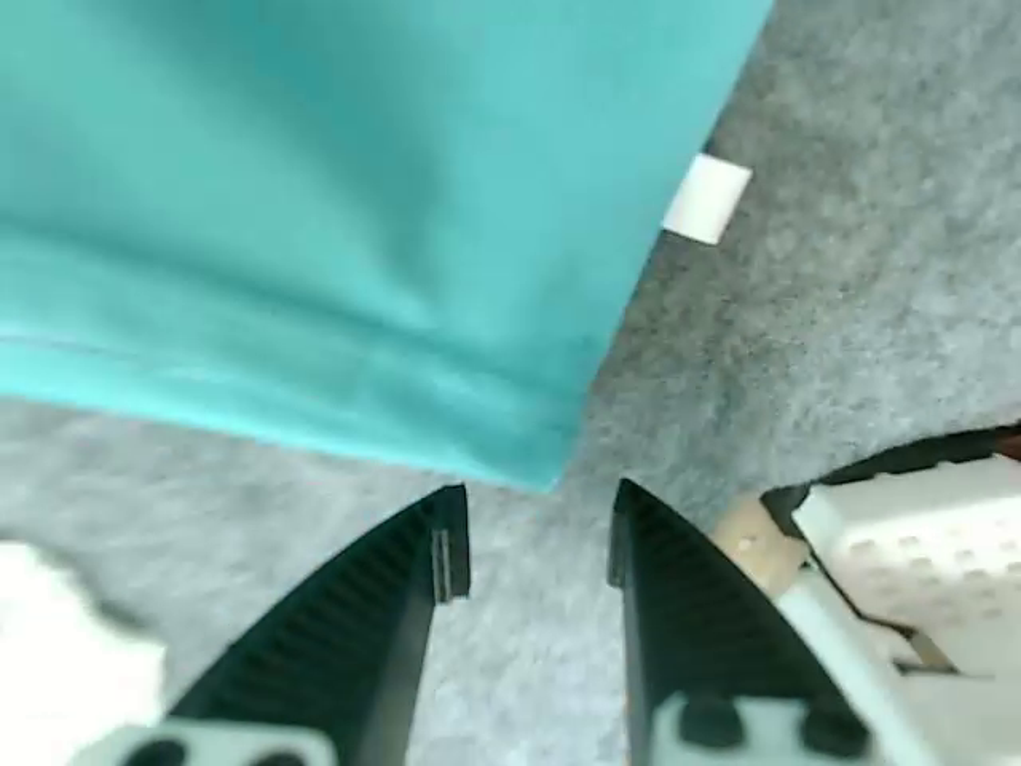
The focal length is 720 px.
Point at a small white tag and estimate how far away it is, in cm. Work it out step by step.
Location: (709, 200)
Edges: (679, 186), (732, 212)
Apparent span = √((732 - 679)² + (212 - 186)²) = 59 px
Real span ≈ 1.1 cm
Distance = focal length × real span / apparent span = 720 × 1.1 / 59 = 13.4 cm
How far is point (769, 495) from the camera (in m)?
0.17
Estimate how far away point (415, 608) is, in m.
0.11
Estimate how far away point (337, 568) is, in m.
0.11
